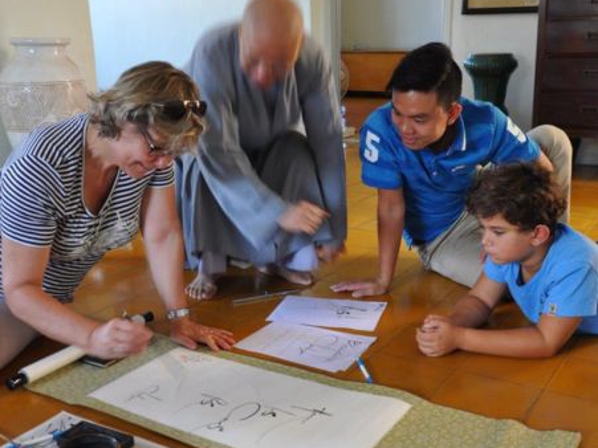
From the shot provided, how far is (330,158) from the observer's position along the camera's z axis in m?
2.18

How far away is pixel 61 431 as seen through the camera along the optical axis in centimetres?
137

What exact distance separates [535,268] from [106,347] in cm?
101

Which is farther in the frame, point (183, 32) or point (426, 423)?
point (183, 32)

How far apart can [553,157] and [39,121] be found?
173cm

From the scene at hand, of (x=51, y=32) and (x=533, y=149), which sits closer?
(x=533, y=149)

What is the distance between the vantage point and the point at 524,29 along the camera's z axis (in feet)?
13.7

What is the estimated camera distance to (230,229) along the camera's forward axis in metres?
2.24

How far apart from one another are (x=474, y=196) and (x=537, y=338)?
0.37 metres

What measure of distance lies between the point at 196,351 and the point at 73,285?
0.37 metres

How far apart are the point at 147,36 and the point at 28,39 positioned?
10.6ft

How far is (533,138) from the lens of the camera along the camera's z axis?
8.01 feet

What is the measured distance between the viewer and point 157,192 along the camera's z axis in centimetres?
174

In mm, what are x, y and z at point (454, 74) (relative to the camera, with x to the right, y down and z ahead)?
(398, -383, 1846)

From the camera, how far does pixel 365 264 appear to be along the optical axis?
2.49 meters

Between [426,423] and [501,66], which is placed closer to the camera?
[426,423]

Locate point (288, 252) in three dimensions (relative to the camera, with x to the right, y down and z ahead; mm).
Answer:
(-33, 88, 2212)

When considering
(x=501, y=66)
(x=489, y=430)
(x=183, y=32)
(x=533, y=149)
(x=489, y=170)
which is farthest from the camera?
(x=183, y=32)

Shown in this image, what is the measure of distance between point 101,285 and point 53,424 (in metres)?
0.96

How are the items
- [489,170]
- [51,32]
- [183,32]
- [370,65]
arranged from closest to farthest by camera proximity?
[489,170] → [51,32] → [183,32] → [370,65]

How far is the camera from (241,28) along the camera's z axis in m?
1.91

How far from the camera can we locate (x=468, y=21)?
432 centimetres

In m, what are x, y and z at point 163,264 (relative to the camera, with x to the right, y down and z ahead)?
(-0.34, 0.10, 1.80)
